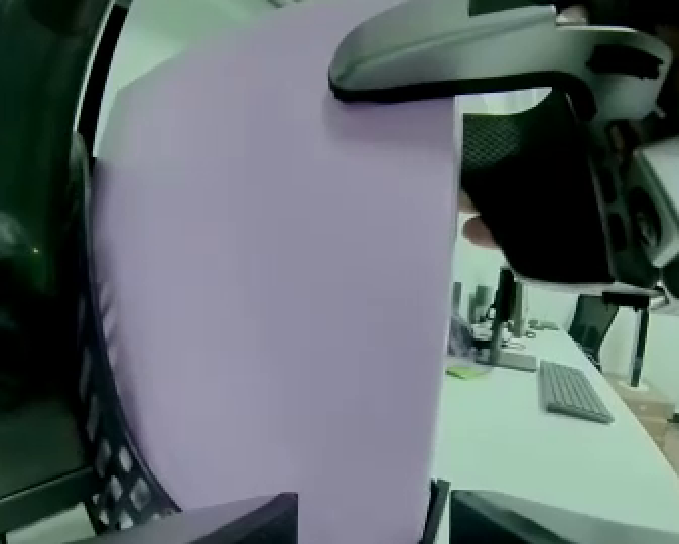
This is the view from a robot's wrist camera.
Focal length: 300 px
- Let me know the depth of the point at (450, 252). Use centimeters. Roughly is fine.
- It's roughly 9 centimeters from the lens.
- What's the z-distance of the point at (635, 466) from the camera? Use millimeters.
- Somewhere near 248 millimeters.
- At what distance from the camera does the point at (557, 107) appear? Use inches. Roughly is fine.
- It's roughly 4 inches from the lens.
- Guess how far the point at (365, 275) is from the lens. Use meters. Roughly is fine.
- Close to 0.10 meters.
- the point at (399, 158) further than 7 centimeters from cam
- Yes.
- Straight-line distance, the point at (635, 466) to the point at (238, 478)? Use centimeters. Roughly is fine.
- approx 51 centimeters
